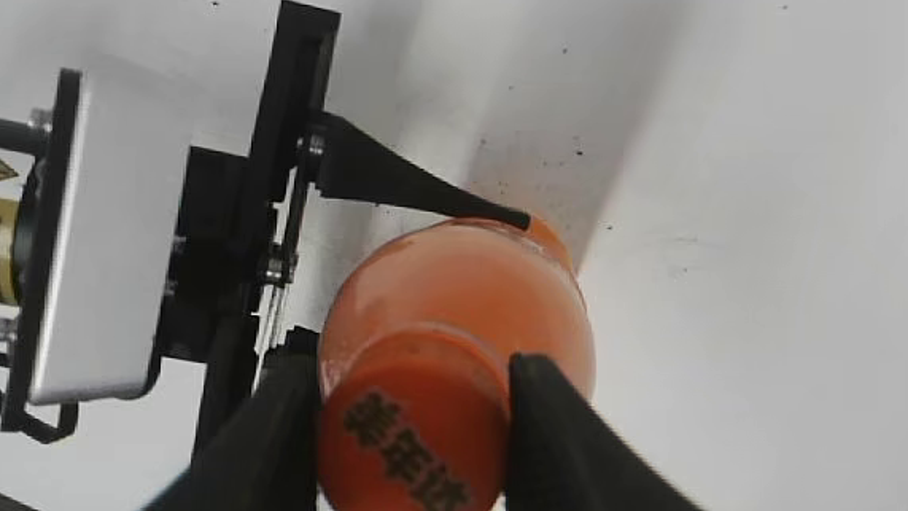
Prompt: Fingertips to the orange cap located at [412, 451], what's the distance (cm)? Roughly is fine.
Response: 1 cm

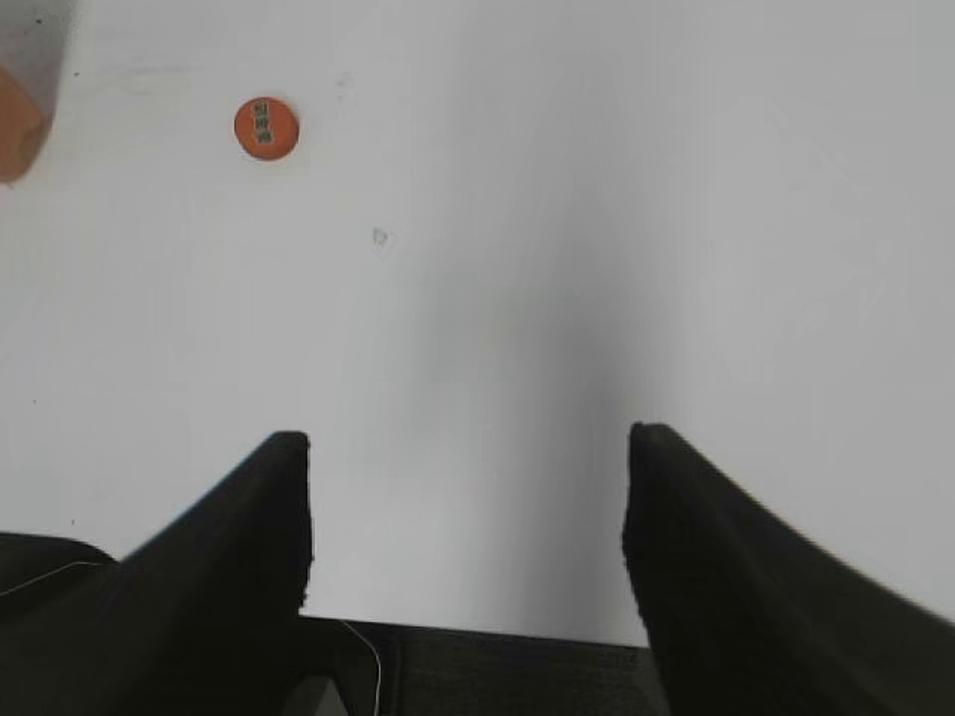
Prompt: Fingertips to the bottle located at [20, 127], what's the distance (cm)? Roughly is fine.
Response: 32 cm

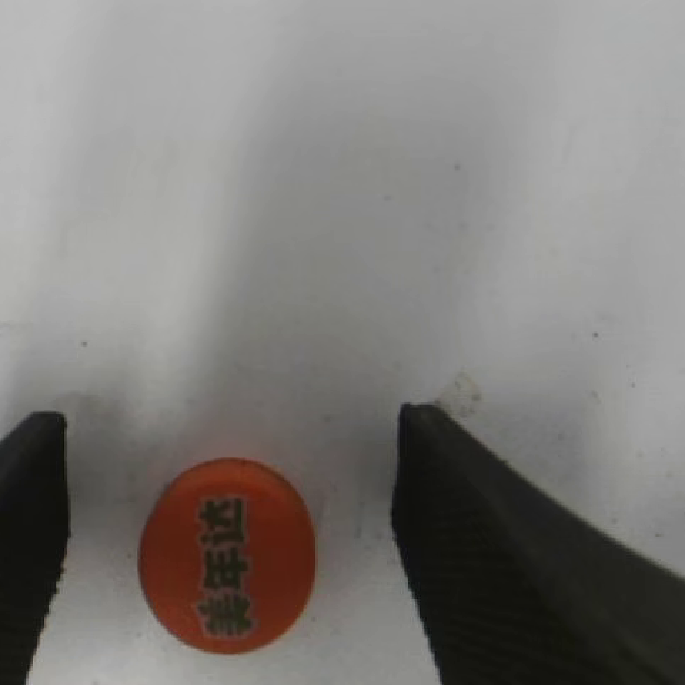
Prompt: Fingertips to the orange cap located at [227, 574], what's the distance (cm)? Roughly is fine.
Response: 2 cm

